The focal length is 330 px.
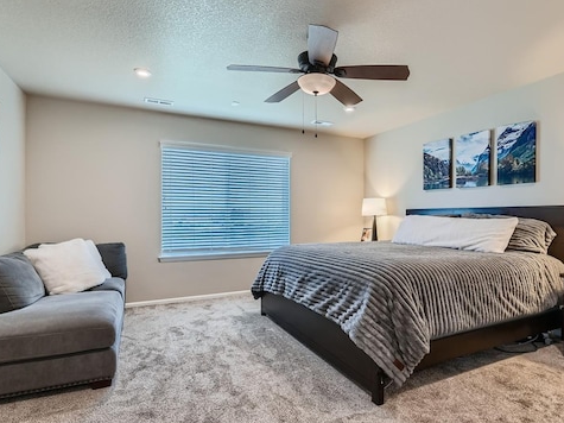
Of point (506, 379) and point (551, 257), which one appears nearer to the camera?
point (506, 379)

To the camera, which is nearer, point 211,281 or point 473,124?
point 473,124

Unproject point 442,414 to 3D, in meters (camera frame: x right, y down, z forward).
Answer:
(0.90, 1.13, 1.81)

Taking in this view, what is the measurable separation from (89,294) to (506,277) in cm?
326

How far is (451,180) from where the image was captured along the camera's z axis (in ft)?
13.6

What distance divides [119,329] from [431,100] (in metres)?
3.86

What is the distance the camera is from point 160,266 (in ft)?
14.2

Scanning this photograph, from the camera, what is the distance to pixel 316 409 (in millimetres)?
1906

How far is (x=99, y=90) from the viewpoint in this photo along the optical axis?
365 centimetres

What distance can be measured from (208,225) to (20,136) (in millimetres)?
2220

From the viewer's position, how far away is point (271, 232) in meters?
5.06

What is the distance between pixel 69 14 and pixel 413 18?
2.30 meters

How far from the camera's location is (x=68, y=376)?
6.91ft

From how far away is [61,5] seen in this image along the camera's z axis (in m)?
2.19

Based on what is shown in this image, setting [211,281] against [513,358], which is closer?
[513,358]

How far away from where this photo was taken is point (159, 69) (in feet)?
10.2

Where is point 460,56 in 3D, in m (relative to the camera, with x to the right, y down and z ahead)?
(1.50, -1.30, 2.72)

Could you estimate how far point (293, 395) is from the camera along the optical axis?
2064mm

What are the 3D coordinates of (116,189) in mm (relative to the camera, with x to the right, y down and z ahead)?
(-1992, -265, 4155)

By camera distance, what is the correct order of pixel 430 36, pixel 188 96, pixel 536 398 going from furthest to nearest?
pixel 188 96 > pixel 430 36 > pixel 536 398

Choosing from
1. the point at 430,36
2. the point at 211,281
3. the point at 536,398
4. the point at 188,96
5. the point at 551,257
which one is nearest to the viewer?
the point at 536,398

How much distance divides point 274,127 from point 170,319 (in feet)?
9.74

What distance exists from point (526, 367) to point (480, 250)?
1.03 meters
